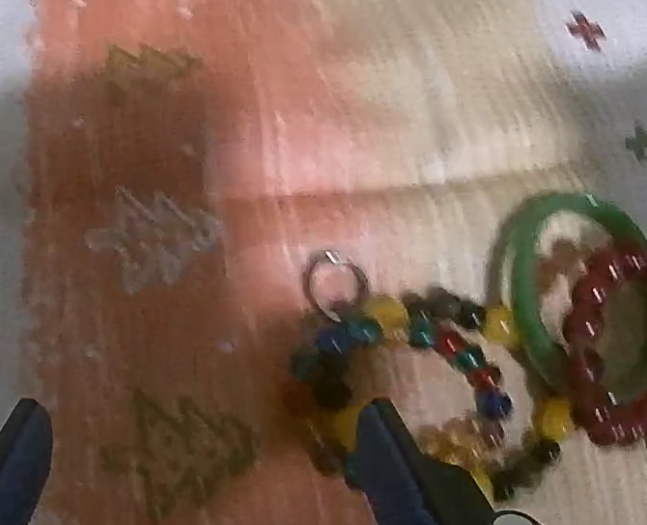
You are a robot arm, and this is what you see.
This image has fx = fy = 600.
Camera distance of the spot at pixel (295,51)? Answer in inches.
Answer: It's about 8.3 inches away.
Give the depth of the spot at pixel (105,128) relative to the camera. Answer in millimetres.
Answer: The spot at pixel (105,128) sits about 187 millimetres away.
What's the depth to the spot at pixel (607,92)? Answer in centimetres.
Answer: Roughly 22.3 centimetres from the viewpoint.
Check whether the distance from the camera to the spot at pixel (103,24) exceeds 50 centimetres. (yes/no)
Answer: no
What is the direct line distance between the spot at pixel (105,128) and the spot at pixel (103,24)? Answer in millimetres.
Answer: I get 51 millimetres.
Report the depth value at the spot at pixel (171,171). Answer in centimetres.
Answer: That's 18.5 centimetres.
